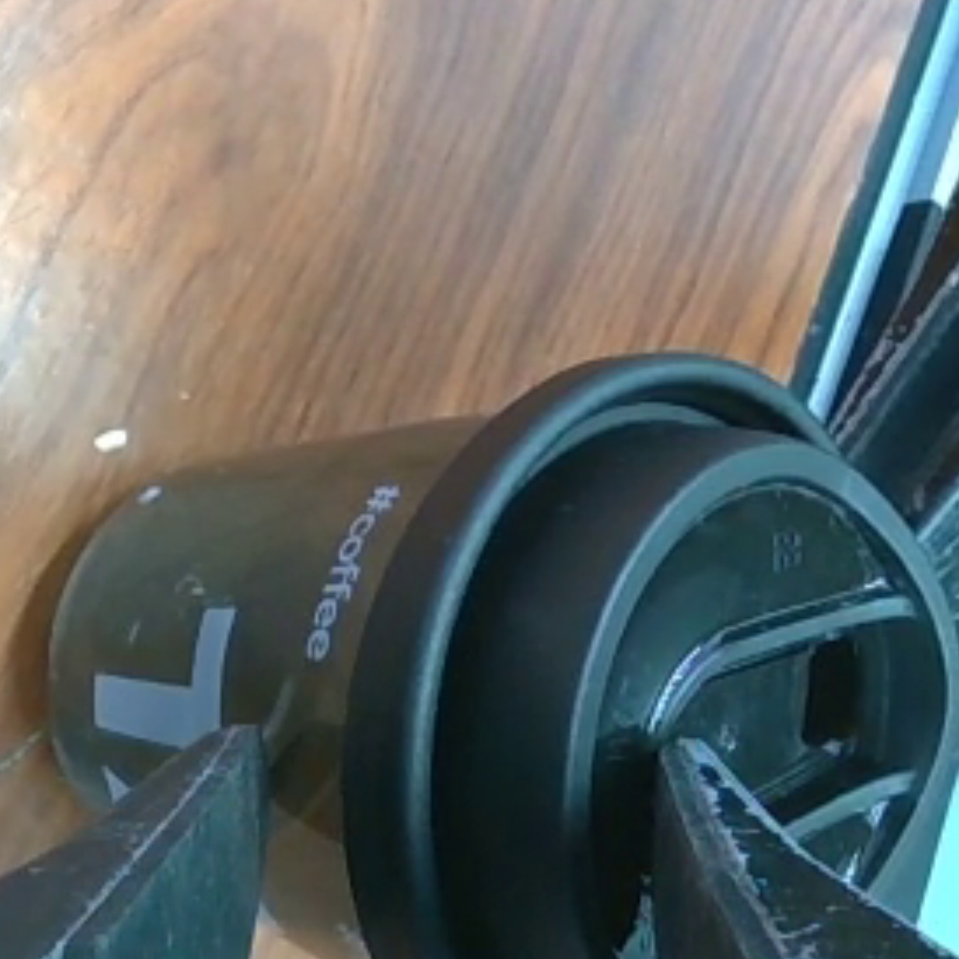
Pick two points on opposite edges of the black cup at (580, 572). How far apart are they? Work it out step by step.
Real size: about 8.1 cm
Endpoints: (307, 943), (733, 366)
Size in pixels = sqrt((733 - 307)^2 + (943 - 366)^2) = 717 px
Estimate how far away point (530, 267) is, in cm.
28.6
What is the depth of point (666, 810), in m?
0.126
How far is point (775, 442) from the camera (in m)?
0.148
